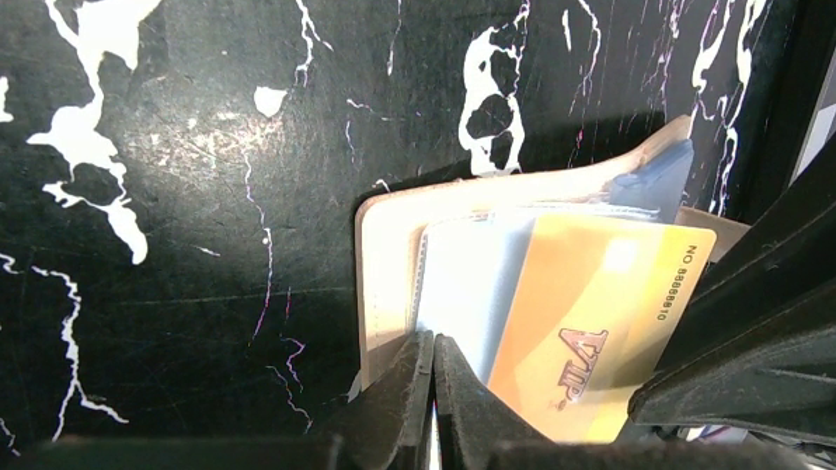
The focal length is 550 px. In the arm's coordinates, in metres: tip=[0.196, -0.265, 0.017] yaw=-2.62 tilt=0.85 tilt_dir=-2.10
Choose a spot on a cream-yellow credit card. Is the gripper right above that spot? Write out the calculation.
Cream-yellow credit card: at (606, 284)
Going straight down, the gripper lands at: (417, 336)
Error right in the image ≈ 0.038 m
Error up in the image ≈ 0.016 m
Image right, in the arm's axes = (cos(yaw), sin(yaw)) = (cos(-2.62), sin(-2.62)) = (-0.867, -0.498)
Image up, in the arm's axes = (-sin(yaw), cos(yaw)) = (0.498, -0.867)
Move = error right × image right + error up × image up = 0.038 × (-0.867, -0.498) + 0.016 × (0.498, -0.867) = (-0.025, -0.033) m
Goal = tip + move = (0.196, -0.265) + (-0.025, -0.033) = (0.171, -0.298) m
Distance to move = √((-0.025)² + (-0.033)²) = 0.041 m
Lined up (within 0.02 m)? 0.041 ≥ 0.02, so no
